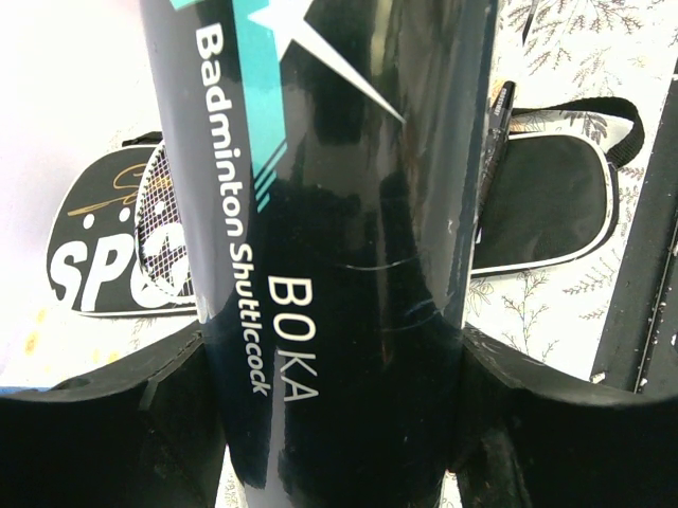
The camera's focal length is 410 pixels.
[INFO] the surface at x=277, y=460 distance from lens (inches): 3
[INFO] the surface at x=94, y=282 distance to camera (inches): 21
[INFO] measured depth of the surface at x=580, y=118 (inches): 12
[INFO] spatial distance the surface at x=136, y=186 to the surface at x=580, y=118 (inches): 20
